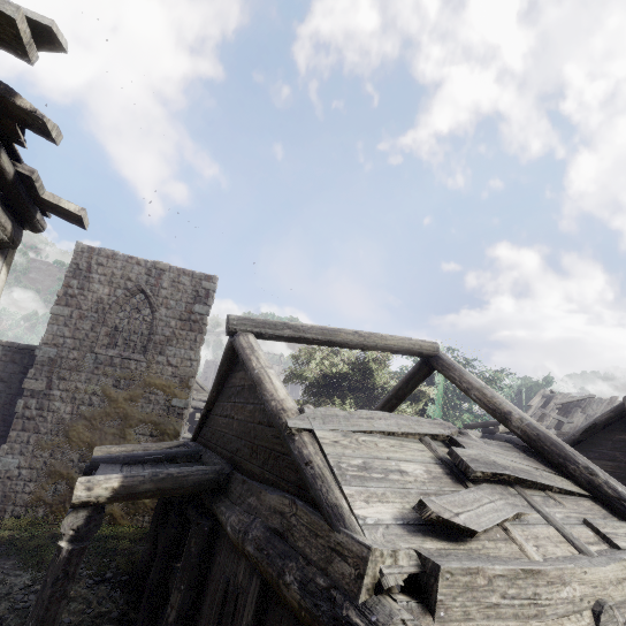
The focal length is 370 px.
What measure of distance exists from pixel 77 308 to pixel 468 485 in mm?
16019

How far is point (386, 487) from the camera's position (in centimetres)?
384

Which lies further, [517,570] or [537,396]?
[537,396]

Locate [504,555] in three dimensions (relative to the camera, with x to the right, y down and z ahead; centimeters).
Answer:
(183, 233, 348)

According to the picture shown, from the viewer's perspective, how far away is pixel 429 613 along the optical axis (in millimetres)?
2778

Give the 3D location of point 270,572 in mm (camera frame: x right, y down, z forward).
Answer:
(-436, 2696, 3722)

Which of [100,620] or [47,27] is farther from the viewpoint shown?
[100,620]

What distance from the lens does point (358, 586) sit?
2.80 m

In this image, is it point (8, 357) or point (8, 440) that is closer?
point (8, 440)

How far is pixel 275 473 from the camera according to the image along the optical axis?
15.8 feet

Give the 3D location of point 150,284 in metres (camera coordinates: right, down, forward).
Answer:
(-7.24, -1.20, 16.30)

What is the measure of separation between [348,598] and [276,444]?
2280 mm

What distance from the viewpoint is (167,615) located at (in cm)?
574

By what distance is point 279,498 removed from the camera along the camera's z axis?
4.35 metres

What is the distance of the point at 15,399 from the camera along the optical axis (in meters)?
14.7

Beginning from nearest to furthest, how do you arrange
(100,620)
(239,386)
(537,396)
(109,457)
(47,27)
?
(47,27), (239,386), (109,457), (100,620), (537,396)

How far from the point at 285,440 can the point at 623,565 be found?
12.7 ft

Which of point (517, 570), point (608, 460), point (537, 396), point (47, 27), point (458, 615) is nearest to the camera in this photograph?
point (458, 615)

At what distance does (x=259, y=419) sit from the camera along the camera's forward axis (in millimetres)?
5678

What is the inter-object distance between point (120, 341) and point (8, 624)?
14.2 metres

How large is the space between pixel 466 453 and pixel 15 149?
7022 millimetres

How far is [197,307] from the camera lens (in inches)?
653

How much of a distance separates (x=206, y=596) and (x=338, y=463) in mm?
3658
